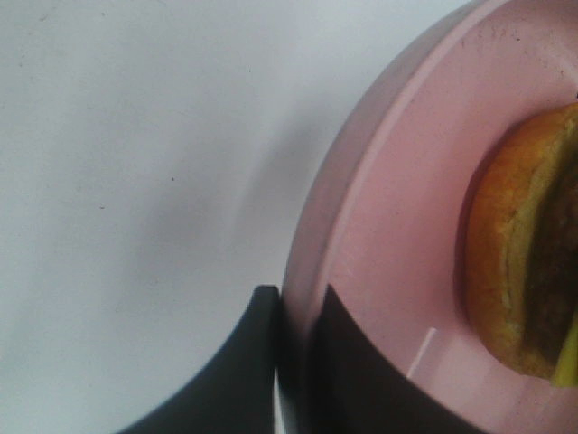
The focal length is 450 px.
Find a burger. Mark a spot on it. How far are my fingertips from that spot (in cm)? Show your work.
Where the fingertips would meet: at (289, 317), depth ≈ 12.0 cm
Burger: at (524, 253), depth ≈ 14.7 cm
Forward = object depth - fingertip depth = 14.7 - 12.0 = 2.7 cm
Right of the fingertips ≈ 7.6 cm
Down from the fingertips ≈ -1.4 cm
Distance = √(forward² + right² + down²) = √(2.7² + 7.6² + (-1.4)²) = 8.2 cm
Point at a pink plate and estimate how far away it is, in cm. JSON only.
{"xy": [388, 226], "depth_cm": 14.2}
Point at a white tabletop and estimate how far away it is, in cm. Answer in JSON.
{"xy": [136, 180], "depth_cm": 22.3}
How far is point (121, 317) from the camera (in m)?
0.218
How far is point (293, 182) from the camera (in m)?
0.272
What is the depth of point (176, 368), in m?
0.231
